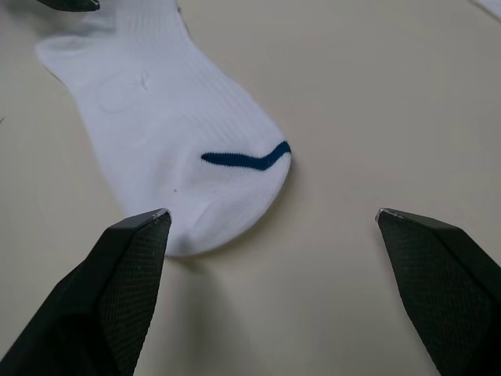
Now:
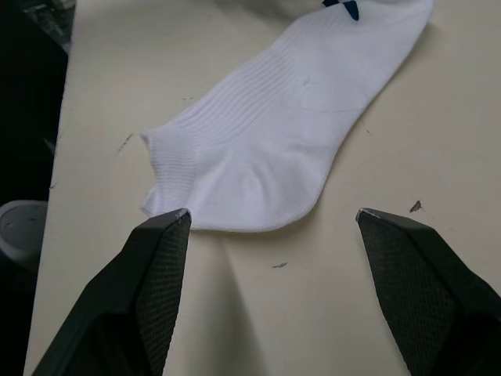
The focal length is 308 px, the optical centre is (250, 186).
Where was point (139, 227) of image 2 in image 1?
on the gripper
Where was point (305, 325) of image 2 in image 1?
[195, 244]
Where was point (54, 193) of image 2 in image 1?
out of view
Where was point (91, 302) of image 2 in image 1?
on the gripper
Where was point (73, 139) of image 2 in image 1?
out of view
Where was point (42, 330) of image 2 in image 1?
out of view
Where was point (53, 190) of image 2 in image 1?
out of view
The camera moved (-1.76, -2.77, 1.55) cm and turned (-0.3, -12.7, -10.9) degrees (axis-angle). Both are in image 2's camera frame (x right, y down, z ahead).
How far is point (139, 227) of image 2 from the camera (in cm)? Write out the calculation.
Match in image 1: it moves with the camera, so can't triangulate
Estimated depth ~ 7.8 cm
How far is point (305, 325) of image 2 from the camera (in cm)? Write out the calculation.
Match in image 1: (195, 244)
Lens distortion: small
Without the rotation = (195, 244) rotated by (0.3, 12.7, 10.9) degrees = (254, 236)
Parallax in y = 236 - 325 = -89 px
Pixels from centre = 236 - 186 = 50 px
Depth = (focal length * move down - pixels from centre * move ahead) / parallax = (308 * (-2.77) - 50 * 1.55) / (-89) = (-853.16 - 77.5) / (-89) = -930.66 / (-89) = 10.5 cm
